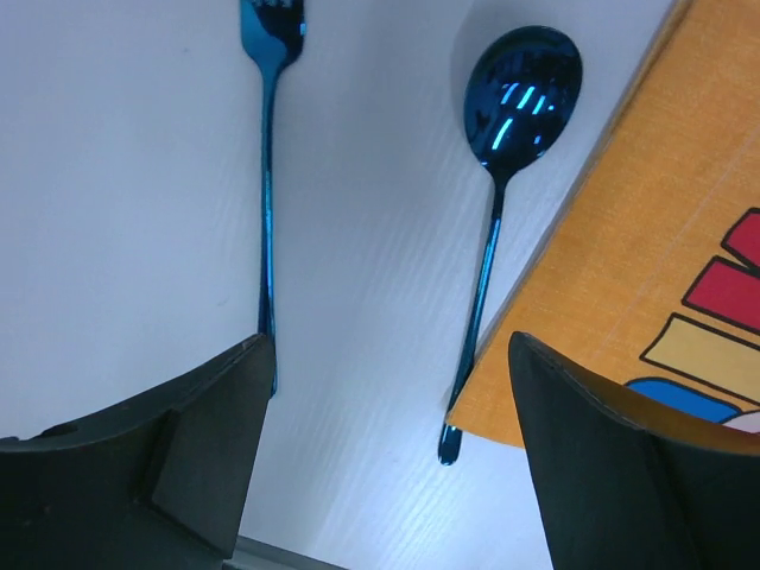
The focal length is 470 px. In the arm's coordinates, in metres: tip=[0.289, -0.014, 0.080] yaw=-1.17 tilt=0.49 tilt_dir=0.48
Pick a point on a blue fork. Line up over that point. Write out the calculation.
Blue fork: pixel (267, 179)
Spot straight below the gripper: (397, 275)
Gap right in the picture ≈ -0.053 m
Gap up in the picture ≈ 0.043 m
Picture right, in the arm's axes = (cos(yaw), sin(yaw)) = (cos(-1.17), sin(-1.17)) = (0.390, -0.921)
Picture up, in the arm's axes = (-sin(yaw), cos(yaw)) = (0.921, 0.390)
Move = gap right × picture right + gap up × picture up = -0.053 × (0.390, -0.921) + 0.043 × (0.921, 0.390) = (0.019, 0.066) m
Goal = tip + move = (0.289, -0.014) + (0.019, 0.066) = (0.308, 0.052) m
Length of the move = √(0.019² + 0.066²) = 0.069 m
Lined up already (within 0.02 m)? 0.069 ≥ 0.02, so no
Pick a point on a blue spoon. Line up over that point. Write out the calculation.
Blue spoon: pixel (520, 82)
Spot straight below the gripper: (397, 275)
Gap right in the picture ≈ 0.042 m
Gap up in the picture ≈ 0.078 m
Picture right, in the arm's axes = (cos(yaw), sin(yaw)) = (cos(-1.17), sin(-1.17)) = (0.390, -0.921)
Picture up, in the arm's axes = (-sin(yaw), cos(yaw)) = (0.921, 0.390)
Move = gap right × picture right + gap up × picture up = 0.042 × (0.390, -0.921) + 0.078 × (0.921, 0.390) = (0.088, -0.008) m
Goal = tip + move = (0.289, -0.014) + (0.088, -0.008) = (0.377, -0.022) m
Length of the move = √(0.088² + (-0.008)²) = 0.088 m
Lined up already (within 0.02 m)? 0.088 ≥ 0.02, so no
